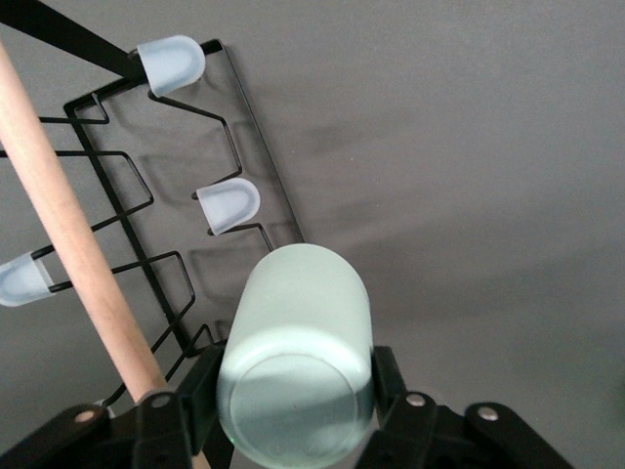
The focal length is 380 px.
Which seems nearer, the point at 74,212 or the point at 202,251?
the point at 74,212

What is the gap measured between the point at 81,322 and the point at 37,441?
0.269m

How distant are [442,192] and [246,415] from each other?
0.255 metres

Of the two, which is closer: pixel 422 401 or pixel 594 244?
pixel 422 401

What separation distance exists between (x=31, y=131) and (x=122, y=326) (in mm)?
78

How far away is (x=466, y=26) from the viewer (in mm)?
299

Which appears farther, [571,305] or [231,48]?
[571,305]

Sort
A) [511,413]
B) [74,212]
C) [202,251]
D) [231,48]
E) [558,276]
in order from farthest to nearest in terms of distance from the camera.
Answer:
[558,276] → [202,251] → [231,48] → [74,212] → [511,413]

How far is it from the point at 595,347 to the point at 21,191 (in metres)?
0.530

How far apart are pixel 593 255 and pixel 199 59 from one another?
36.6 centimetres

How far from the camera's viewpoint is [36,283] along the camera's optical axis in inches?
6.40

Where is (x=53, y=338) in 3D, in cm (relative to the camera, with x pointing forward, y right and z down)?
(32.8, -23.0, 9.0)

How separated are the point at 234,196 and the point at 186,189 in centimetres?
16.6

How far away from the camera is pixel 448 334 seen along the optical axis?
0.348 m

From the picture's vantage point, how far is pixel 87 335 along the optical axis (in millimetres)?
329

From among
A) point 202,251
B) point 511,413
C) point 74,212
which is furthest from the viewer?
point 202,251

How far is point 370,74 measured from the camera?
302 millimetres

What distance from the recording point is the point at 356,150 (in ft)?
1.026

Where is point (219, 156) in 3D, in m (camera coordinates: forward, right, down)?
(0.308, -0.078, -0.065)

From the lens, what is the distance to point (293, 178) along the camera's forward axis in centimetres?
31.4

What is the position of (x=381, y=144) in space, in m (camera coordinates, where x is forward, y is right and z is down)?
(0.313, 0.055, -0.076)

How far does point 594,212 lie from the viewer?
33.4 centimetres

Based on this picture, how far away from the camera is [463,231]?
33.0 centimetres
